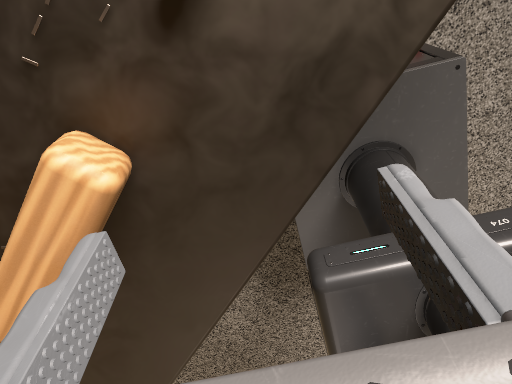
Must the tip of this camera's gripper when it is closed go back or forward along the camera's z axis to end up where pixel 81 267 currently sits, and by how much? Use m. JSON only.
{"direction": "back", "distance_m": 0.020}

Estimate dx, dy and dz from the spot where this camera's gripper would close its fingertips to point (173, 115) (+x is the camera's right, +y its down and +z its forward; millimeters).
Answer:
(-79, -89, 263)

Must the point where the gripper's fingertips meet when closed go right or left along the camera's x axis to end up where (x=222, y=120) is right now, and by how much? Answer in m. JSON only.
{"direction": "left", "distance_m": 0.030}

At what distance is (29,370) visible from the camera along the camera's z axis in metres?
0.099

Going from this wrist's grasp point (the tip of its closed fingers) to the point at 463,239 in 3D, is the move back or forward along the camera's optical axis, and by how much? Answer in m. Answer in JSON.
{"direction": "back", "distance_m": 0.054}

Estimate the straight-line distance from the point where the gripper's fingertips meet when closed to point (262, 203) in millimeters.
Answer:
311

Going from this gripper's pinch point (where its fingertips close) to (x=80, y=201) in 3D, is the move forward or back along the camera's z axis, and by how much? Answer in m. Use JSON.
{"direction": "forward", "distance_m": 0.221}

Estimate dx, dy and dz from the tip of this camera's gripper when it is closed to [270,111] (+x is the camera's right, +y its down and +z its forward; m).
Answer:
(0.019, -0.093, 0.263)

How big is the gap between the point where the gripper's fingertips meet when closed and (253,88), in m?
0.277

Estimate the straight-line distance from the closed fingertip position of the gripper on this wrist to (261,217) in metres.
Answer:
0.320

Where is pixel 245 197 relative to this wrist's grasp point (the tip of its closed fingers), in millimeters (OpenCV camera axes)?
(-7, -5, 307)

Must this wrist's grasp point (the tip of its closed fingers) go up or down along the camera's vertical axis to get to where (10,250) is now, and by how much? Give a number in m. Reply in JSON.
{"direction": "down", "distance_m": 0.045}

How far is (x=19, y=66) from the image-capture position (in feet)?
1.289

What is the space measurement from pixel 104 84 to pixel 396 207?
0.352 meters

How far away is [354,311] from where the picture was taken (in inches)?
22.84

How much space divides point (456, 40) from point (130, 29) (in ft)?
3.662

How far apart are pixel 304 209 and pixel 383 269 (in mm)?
551

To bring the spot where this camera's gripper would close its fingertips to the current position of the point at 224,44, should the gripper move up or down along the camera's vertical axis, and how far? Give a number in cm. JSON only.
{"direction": "up", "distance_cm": 15.0}

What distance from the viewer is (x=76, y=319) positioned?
122mm

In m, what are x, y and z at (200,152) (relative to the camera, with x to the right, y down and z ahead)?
(-0.059, -0.042, 0.436)
